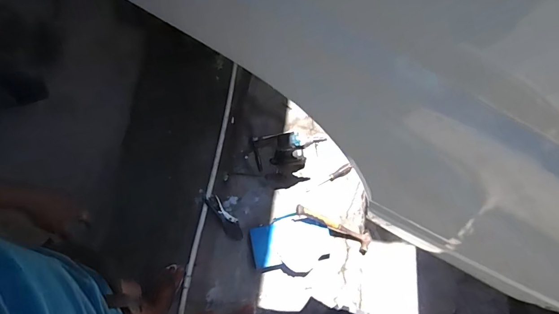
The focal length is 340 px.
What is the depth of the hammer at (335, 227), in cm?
135.5
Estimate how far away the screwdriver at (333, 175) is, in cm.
143.5
